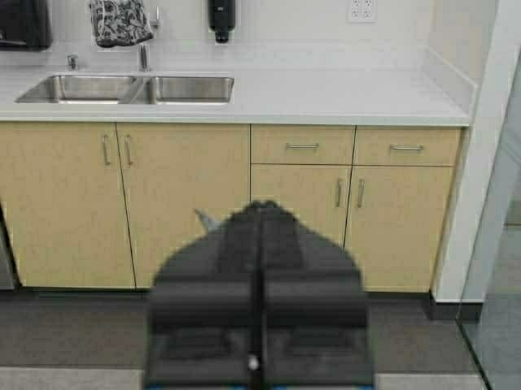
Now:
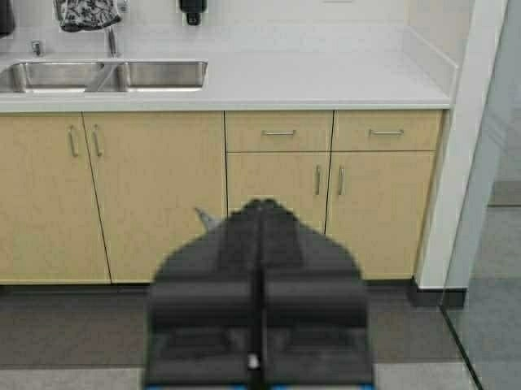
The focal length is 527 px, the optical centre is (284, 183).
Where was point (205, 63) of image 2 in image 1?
[232, 79]
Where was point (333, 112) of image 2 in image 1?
[355, 127]
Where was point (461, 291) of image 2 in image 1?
[478, 304]
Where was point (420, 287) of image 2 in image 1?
[437, 300]
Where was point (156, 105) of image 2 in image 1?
[186, 117]
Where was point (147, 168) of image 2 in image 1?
[175, 177]
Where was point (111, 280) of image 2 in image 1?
[135, 286]
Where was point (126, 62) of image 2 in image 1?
[156, 77]
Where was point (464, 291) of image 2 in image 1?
[480, 304]
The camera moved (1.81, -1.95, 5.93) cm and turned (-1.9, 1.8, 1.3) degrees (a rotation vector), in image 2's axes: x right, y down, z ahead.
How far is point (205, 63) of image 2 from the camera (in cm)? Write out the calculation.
In image 1: (232, 79)
Lens distortion: small
Without the rotation = (232, 79) rotated by (1.9, -1.8, -1.3) degrees = (212, 62)
Parallax in x = 212 − 205 = 7 px, too small to triangulate
Depth by eye ≈ 188.6 cm
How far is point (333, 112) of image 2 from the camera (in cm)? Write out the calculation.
In image 1: (355, 127)
Lens distortion: small
Without the rotation = (355, 127) rotated by (1.9, -1.8, -1.3) degrees = (337, 108)
Parallax in x = 337 − 333 = 4 px, too small to triangulate
Depth by eye ≈ 156.9 cm
